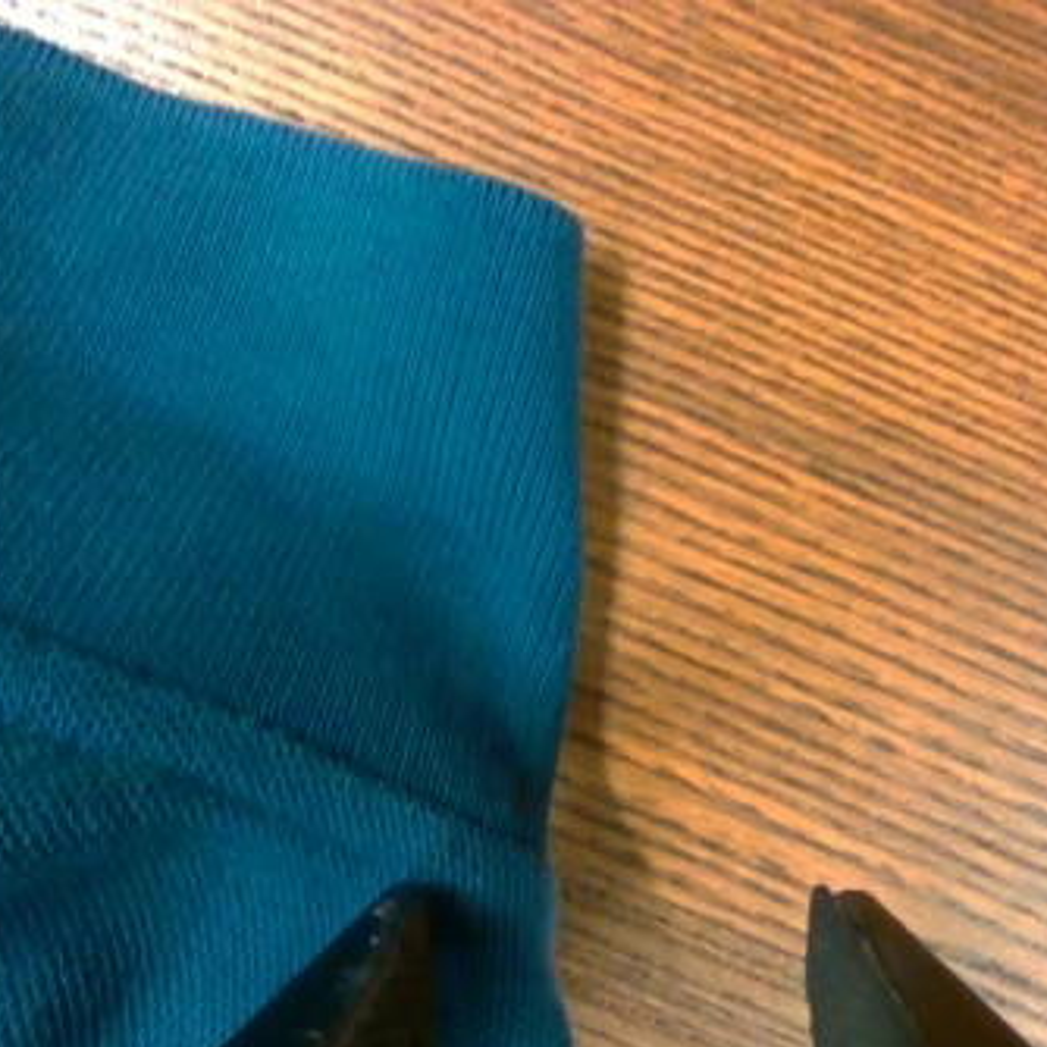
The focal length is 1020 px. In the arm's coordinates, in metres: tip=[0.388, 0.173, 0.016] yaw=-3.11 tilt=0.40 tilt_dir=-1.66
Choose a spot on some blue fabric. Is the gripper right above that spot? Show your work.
Blue fabric: at (114, 355)
Where the gripper would land: (634, 848)
Error right in the image ≈ -0.059 m
Error up in the image ≈ 0.057 m
Image right, in the arm's axes = (cos(yaw), sin(yaw)) = (cos(-3.11), sin(-3.11)) = (-1.000, -0.032)
Image up, in the arm's axes = (-sin(yaw), cos(yaw)) = (0.032, -1.000)
Move = error right × image right + error up × image up = -0.059 × (-1.000, -0.032) + 0.057 × (0.032, -1.000) = (0.061, -0.055) m
New position = tip + move = (0.388, 0.173) + (0.061, -0.055) = (0.449, 0.118) m
Distance to move = √(0.061² + (-0.055)²) = 0.082 m
Lined up (within 0.02 m)? 0.082 ≥ 0.02, so no
